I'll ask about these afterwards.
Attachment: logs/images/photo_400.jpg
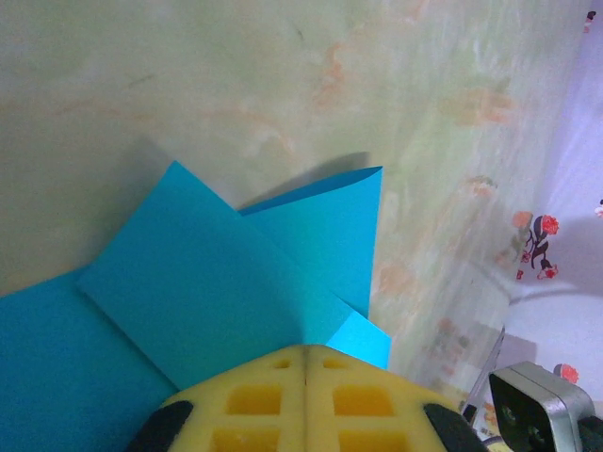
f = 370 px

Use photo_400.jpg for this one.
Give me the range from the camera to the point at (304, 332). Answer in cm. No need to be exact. approximately 8 centimetres
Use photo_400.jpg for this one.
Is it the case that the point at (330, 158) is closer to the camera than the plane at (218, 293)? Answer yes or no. no
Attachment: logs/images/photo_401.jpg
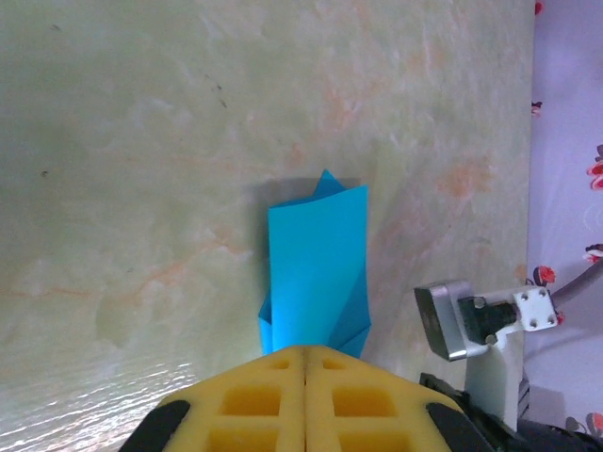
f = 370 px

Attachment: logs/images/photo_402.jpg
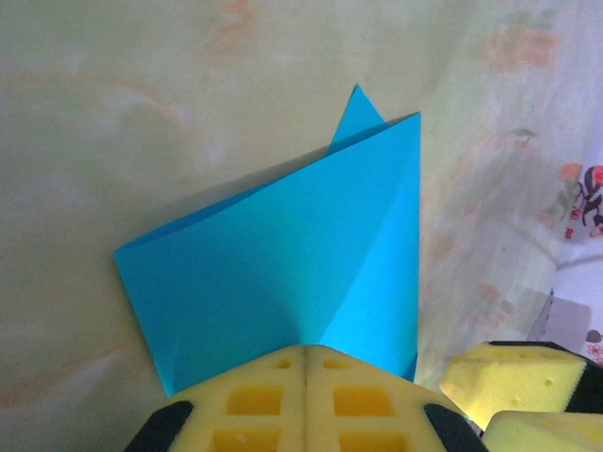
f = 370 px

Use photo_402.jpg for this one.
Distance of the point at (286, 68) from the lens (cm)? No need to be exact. approximately 7 centimetres
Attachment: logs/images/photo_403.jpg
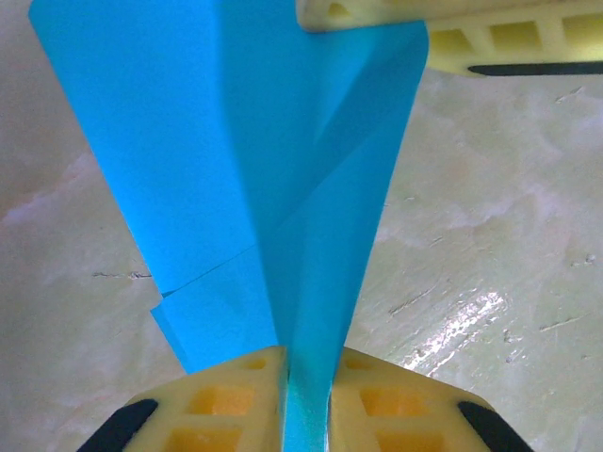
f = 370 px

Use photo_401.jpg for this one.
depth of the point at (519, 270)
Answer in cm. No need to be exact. approximately 59 centimetres
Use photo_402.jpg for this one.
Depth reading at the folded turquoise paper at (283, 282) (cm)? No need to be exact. approximately 8 centimetres
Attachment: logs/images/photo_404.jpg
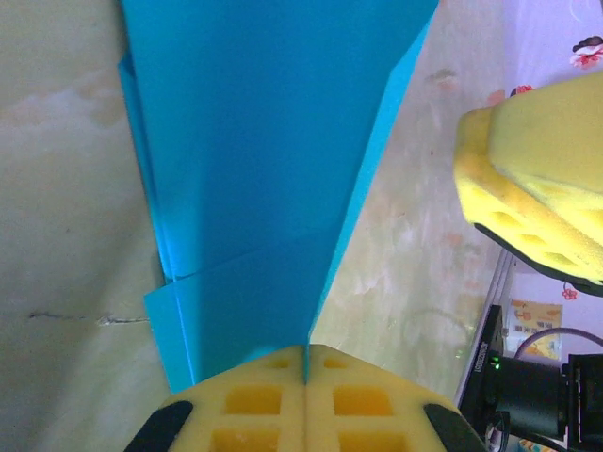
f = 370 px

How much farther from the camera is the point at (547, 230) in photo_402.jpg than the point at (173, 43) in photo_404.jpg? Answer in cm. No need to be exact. 31 centimetres
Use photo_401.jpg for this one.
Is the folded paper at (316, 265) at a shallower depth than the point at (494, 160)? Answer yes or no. yes
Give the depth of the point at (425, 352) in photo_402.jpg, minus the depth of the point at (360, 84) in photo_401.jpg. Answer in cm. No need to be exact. -7 centimetres
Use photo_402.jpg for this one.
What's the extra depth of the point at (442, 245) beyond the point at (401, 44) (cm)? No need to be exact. approximately 6 centimetres
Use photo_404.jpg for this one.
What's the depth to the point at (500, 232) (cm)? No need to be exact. approximately 11 centimetres
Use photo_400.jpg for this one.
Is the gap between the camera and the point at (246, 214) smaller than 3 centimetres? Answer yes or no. no
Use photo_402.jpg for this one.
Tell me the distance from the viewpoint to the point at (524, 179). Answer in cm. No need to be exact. approximately 24 centimetres
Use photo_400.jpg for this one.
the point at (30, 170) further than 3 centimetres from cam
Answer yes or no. yes
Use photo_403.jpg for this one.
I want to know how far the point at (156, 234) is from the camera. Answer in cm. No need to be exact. approximately 11 centimetres
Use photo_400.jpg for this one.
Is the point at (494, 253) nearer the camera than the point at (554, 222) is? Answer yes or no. yes
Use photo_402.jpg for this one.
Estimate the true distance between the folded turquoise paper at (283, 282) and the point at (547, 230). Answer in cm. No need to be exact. approximately 40 centimetres
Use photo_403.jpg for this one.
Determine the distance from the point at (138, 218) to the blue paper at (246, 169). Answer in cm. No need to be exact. approximately 4 centimetres
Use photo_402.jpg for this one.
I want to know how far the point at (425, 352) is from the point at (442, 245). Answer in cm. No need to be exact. approximately 5 centimetres
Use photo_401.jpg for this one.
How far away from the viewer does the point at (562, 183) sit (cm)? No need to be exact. approximately 62 centimetres
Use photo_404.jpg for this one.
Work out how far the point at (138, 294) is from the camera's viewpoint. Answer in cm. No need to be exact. approximately 8 centimetres
